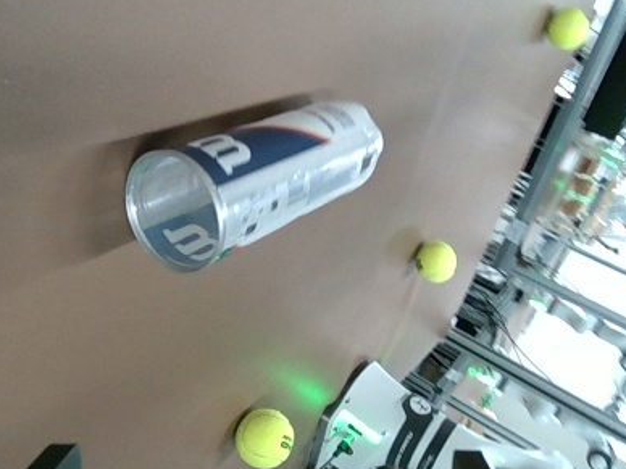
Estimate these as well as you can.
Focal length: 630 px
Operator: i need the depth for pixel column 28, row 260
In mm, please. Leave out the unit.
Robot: 332
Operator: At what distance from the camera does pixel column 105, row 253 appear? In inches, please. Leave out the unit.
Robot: 15.1
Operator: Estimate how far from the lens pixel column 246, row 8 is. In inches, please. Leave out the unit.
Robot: 15.5
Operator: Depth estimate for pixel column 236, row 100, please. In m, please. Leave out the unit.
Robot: 0.430
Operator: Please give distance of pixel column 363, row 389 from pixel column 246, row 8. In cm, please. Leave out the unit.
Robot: 78.6
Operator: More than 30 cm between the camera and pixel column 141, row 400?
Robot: Yes.
